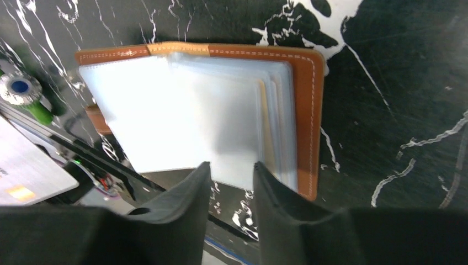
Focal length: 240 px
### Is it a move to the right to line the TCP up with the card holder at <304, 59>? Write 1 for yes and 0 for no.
1

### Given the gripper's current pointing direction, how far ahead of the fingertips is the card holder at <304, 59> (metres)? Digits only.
0.005

